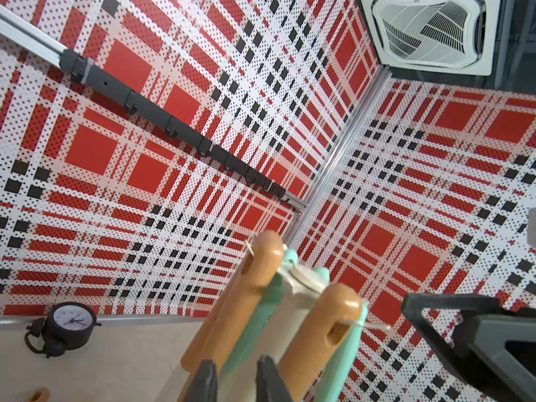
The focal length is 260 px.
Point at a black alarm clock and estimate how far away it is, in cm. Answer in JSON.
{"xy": [65, 328], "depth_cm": 50.0}
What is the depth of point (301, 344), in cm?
13.6
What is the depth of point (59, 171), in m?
0.462
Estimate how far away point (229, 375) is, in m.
0.172
